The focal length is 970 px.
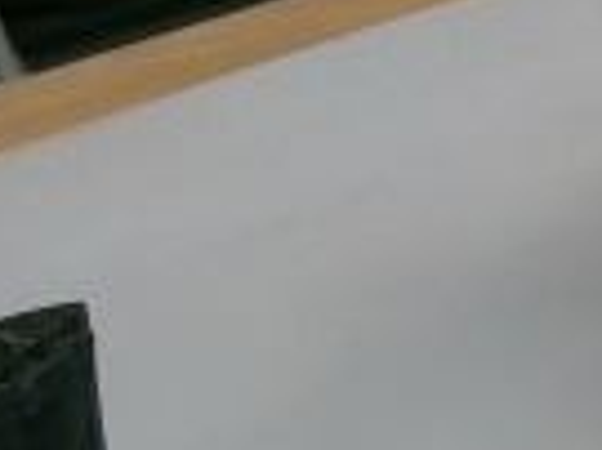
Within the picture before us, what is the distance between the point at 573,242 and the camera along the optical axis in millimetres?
322

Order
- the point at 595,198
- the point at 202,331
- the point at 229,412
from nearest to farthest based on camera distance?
the point at 229,412 → the point at 202,331 → the point at 595,198

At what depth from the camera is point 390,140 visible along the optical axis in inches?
15.32

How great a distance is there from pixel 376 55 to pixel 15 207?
16.6cm

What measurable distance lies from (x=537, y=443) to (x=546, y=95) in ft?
0.612

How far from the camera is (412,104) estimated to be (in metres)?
0.407

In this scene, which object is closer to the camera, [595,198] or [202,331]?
[202,331]

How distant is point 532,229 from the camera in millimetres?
331

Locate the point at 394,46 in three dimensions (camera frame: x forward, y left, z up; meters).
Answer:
(0.449, -0.044, 0.081)

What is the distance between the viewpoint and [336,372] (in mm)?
292

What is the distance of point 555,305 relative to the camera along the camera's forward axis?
0.982 ft

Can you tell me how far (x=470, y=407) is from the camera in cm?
27.2

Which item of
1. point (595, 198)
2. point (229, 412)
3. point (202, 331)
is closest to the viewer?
point (229, 412)

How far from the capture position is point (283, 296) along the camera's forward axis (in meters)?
0.324

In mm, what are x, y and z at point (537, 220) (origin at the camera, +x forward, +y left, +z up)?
(335, -83, 2)

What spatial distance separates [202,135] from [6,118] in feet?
0.391

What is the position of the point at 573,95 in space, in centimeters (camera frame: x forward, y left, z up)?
(39.7, -11.3, 5.4)

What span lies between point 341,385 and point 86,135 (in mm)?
186

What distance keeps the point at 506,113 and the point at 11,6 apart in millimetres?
1870

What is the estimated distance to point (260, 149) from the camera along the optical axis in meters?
0.396

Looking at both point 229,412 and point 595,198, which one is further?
point 595,198

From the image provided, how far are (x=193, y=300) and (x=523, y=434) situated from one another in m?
0.121
